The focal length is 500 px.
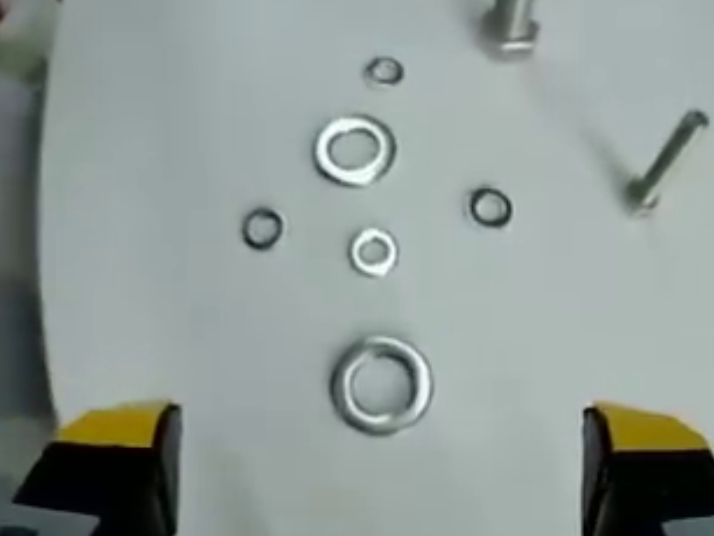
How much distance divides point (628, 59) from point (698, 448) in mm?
212

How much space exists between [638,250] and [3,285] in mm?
291

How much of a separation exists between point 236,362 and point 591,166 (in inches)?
6.45

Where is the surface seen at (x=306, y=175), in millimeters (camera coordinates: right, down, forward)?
(-21, -38, 203)

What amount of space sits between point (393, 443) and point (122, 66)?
24.0 cm

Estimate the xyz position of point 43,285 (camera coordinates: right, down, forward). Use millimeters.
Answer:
(-143, 13, 195)

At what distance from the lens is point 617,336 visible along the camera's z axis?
0.543 ft

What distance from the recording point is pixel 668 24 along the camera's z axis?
0.726 feet

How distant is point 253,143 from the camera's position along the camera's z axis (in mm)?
212

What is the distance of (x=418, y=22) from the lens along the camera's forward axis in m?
0.23

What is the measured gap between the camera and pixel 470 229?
18.7cm

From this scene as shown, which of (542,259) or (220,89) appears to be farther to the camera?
(220,89)

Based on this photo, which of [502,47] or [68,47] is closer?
[502,47]

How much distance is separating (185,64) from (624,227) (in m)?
0.23

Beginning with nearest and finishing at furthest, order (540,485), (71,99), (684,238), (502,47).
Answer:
(540,485)
(684,238)
(502,47)
(71,99)

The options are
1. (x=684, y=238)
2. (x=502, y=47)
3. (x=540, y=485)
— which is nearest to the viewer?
(x=540, y=485)

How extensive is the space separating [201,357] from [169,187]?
79mm

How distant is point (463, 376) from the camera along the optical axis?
0.549 ft

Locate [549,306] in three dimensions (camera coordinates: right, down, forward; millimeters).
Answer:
(70, 16, 173)

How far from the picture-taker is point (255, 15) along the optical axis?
24.6 cm

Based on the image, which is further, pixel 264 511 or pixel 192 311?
pixel 192 311

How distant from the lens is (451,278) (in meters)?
0.18

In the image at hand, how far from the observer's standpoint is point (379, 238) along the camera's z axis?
18.8cm
